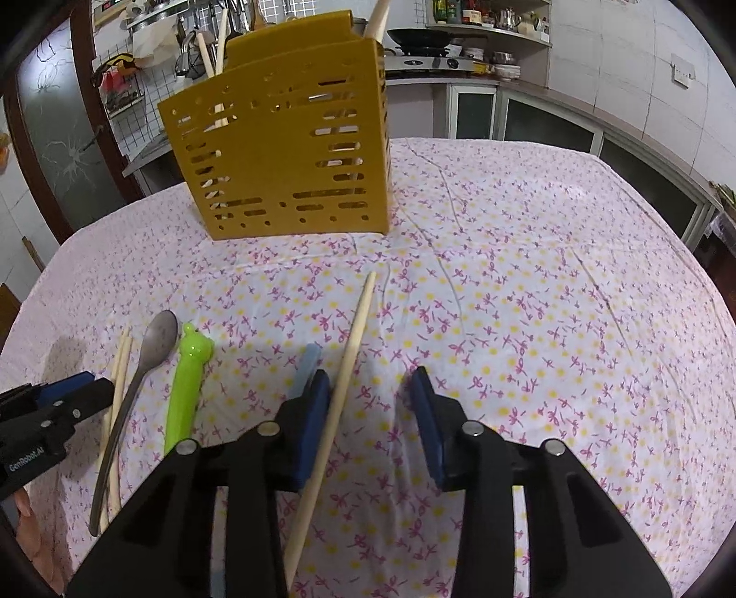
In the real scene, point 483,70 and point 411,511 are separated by 1680 millimetres, point to point.
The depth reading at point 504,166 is 252 millimetres.
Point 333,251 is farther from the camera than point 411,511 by 98 millimetres.
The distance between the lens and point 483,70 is 1008 millimetres.
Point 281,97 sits 125 millimetres from the camera.
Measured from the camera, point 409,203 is 213 millimetres away.
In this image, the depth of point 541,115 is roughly 851 millimetres.
